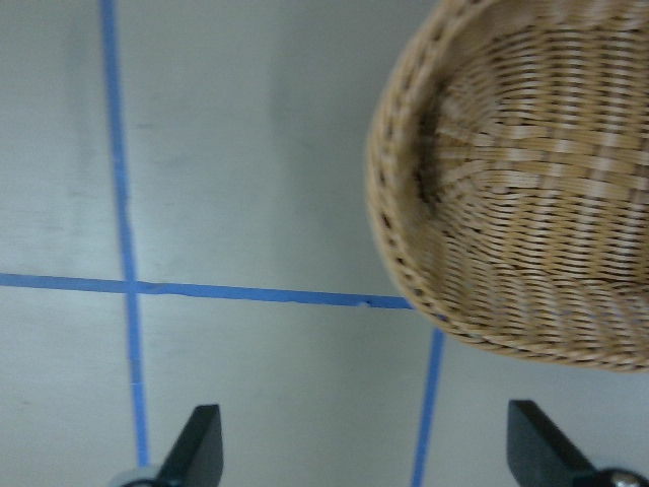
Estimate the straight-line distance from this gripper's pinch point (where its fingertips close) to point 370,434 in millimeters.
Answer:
257

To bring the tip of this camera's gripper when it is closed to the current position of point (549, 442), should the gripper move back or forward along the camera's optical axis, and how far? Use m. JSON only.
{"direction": "back", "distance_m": 0.041}

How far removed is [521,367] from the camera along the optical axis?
0.38 m

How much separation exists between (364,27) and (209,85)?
107 millimetres

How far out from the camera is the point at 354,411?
0.39 m

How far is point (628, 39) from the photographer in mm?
300

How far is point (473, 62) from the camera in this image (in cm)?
30.2

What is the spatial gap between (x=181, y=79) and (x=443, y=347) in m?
0.27

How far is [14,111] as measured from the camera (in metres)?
0.31

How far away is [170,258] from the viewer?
344 mm

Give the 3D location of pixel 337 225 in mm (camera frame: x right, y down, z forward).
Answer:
(5, -10, 338)

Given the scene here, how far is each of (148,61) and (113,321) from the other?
0.632 ft

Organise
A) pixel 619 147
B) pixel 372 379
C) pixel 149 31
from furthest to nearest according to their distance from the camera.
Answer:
pixel 372 379, pixel 619 147, pixel 149 31

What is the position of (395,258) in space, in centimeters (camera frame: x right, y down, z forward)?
(3.8, 1.1, 27.6)

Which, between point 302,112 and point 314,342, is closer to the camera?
point 302,112

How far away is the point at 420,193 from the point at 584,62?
13.4cm

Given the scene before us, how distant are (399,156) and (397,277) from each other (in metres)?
0.07

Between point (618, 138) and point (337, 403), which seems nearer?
point (618, 138)

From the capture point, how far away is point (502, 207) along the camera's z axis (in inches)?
12.96

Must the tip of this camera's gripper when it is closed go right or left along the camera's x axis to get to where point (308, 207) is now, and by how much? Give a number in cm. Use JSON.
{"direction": "left", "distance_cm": 2.6}

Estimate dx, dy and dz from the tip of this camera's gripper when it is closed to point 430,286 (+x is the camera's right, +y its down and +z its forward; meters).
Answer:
(0.049, -0.032, 0.122)

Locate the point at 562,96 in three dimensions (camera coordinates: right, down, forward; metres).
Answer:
(0.153, -0.095, 0.308)

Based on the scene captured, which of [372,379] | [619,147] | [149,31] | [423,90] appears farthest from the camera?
[372,379]

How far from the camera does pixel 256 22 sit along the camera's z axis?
29.8cm

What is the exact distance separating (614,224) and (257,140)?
260 millimetres

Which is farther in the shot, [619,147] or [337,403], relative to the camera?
[337,403]

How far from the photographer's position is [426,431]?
393 mm
